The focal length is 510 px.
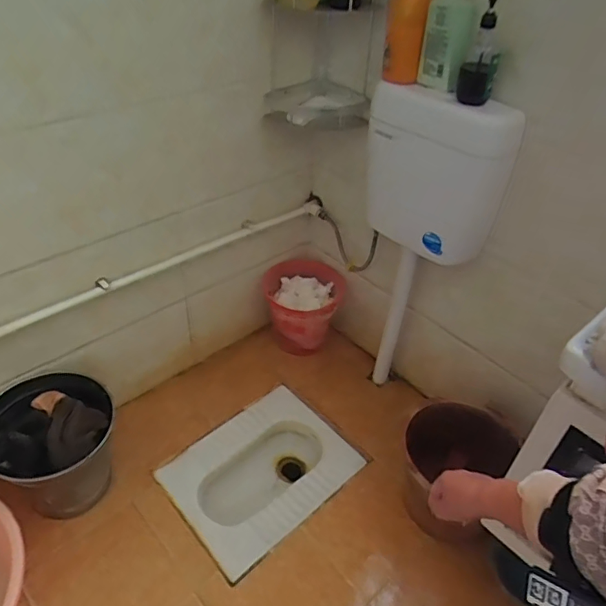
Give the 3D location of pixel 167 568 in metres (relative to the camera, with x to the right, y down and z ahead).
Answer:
(-0.332, 0.651, 1.243)

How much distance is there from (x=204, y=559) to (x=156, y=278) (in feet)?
2.44

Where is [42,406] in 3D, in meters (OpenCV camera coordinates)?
(-0.637, 0.254, 1.241)

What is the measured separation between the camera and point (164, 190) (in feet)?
4.22

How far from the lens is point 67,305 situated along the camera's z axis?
1266 mm

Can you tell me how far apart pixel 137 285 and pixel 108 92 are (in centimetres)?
53.2

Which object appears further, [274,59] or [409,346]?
[409,346]

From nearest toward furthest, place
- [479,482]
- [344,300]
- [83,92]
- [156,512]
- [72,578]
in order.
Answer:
[479,482], [83,92], [72,578], [156,512], [344,300]

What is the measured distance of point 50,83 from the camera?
967 mm

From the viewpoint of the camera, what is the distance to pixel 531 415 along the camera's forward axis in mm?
1421

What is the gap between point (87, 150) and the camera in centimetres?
109.3

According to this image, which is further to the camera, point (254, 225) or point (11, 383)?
point (254, 225)

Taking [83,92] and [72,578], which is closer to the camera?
[83,92]

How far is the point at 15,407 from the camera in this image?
126.9 centimetres

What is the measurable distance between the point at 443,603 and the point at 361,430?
1.674ft

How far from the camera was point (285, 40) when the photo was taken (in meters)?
1.26

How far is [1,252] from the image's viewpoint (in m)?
1.08

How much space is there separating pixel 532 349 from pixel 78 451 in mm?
1163

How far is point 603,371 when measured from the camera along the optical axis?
66.3 centimetres

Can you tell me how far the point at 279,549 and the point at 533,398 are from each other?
0.80m

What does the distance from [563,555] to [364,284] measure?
1302mm

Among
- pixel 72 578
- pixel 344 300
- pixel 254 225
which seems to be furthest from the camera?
pixel 344 300

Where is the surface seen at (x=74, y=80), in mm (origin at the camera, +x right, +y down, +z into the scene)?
(-443, -432, 984)
